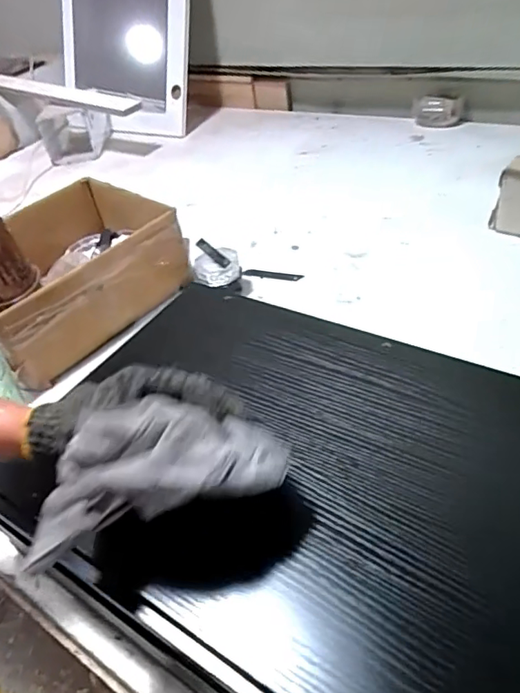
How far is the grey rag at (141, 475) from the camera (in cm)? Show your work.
Opposite edges: (26, 555), (289, 460)
True size ≈ 18.3 cm
Apparent size = √((289 − 26)² + (555 − 460)²) = 280 px
Focal length ≈ 540 px
Depth = focal length × true size ÷ apparent size = 540 × 18.3 ÷ 280 = 35.3 cm
